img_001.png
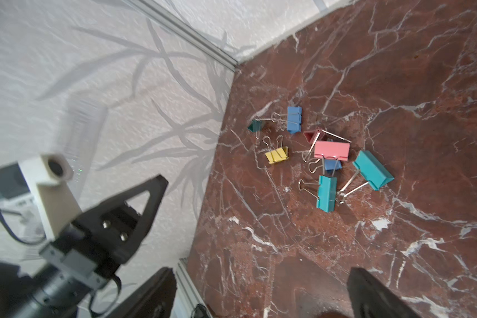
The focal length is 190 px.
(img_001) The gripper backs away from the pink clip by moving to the left.
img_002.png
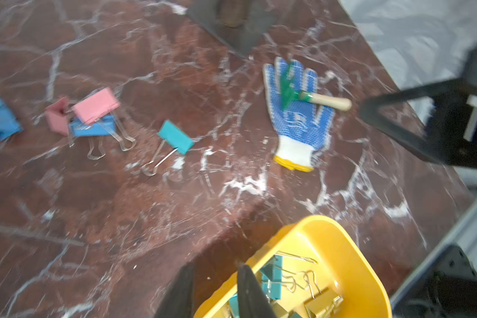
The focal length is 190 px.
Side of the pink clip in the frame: left.
